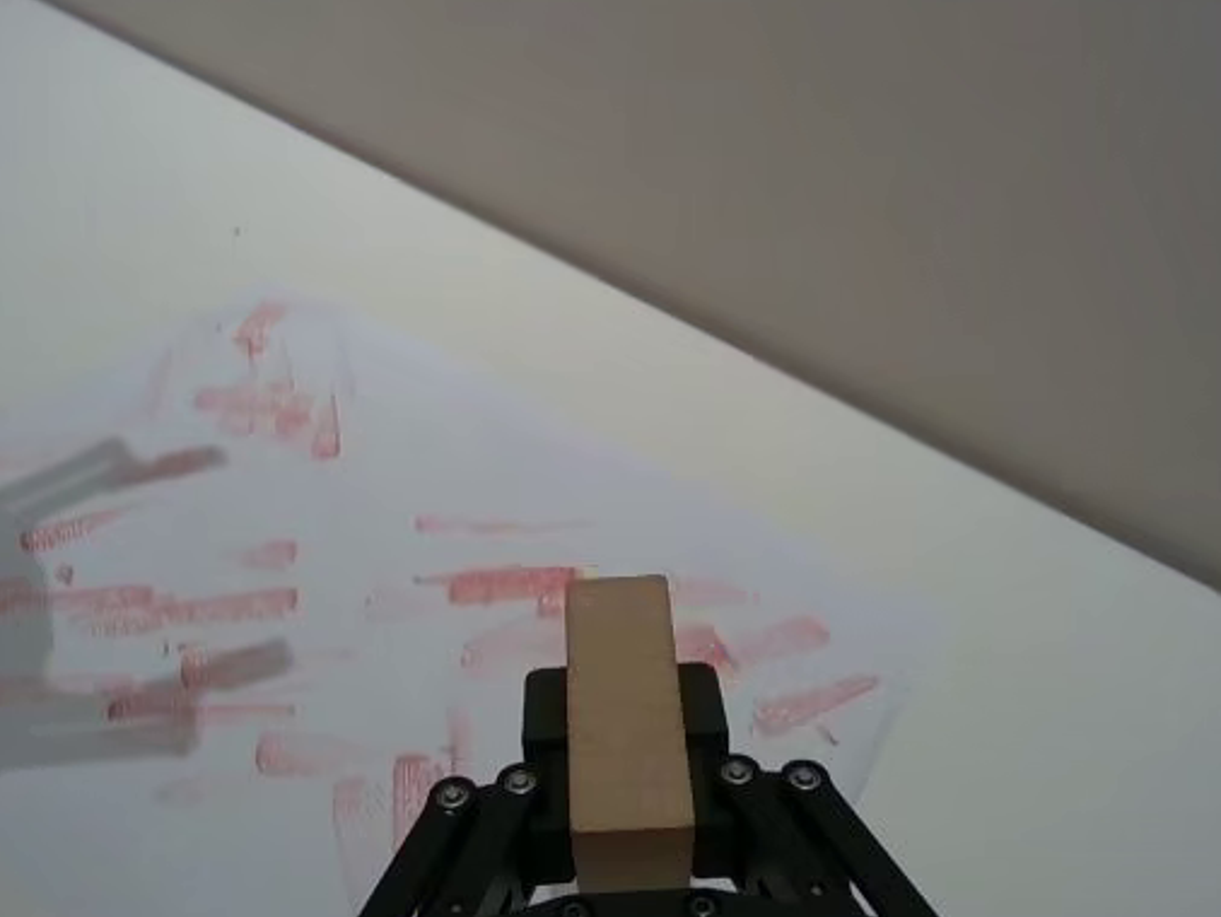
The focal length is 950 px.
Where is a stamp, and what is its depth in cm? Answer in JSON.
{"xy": [623, 705], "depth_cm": 14.7}
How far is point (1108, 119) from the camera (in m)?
0.306
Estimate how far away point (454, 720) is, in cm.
26.0
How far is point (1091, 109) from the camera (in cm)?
30.7
